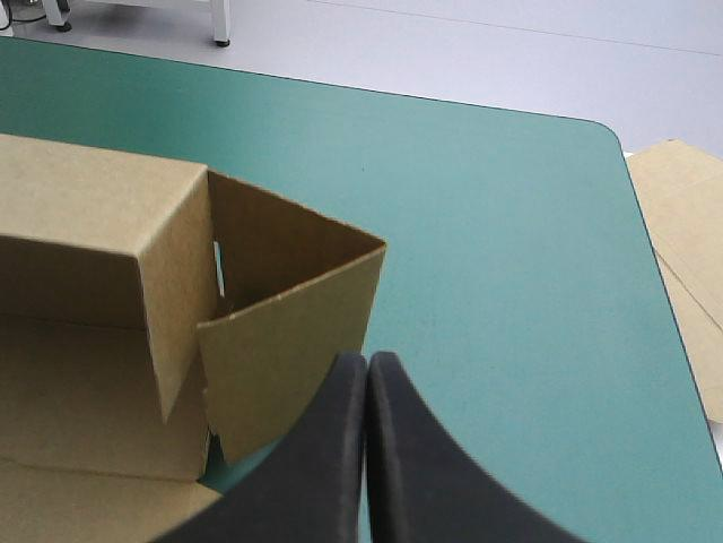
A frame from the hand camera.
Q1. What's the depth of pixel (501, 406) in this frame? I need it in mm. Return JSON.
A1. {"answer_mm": 452}

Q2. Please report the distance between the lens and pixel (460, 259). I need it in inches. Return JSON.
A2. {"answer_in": 21.3}

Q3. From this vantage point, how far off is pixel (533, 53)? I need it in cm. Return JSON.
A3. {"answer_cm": 158.8}

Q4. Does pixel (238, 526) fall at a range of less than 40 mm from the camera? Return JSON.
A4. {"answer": false}

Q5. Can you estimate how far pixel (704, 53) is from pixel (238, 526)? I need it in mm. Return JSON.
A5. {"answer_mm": 2018}

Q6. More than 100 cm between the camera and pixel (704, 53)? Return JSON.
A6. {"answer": true}

